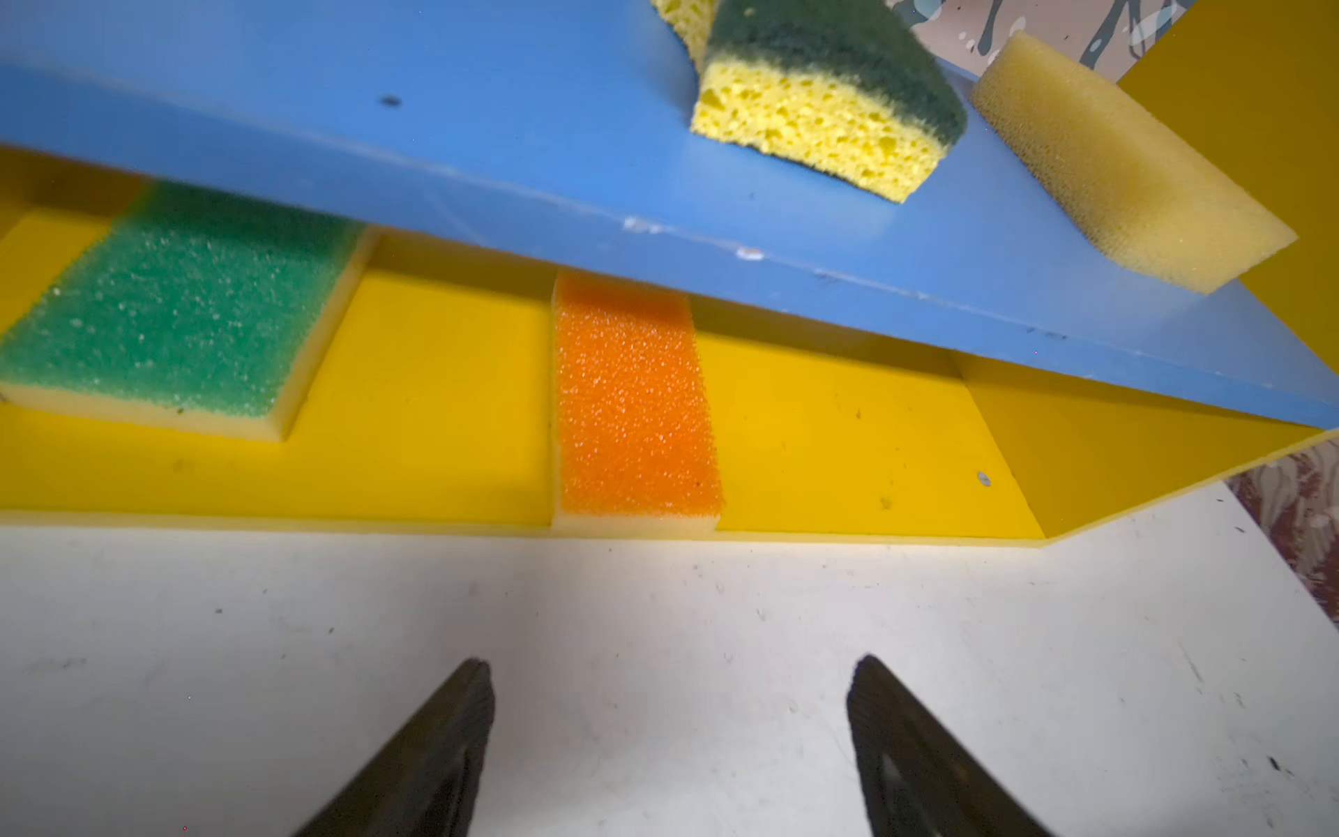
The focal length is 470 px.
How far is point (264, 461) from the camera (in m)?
0.16
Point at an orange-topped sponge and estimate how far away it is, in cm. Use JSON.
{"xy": [639, 475], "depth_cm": 18.8}
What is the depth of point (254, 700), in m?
0.14
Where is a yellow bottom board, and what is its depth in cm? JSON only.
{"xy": [853, 434], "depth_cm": 27.1}
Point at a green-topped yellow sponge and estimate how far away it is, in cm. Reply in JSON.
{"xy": [820, 82], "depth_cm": 10.2}
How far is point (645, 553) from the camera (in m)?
0.20
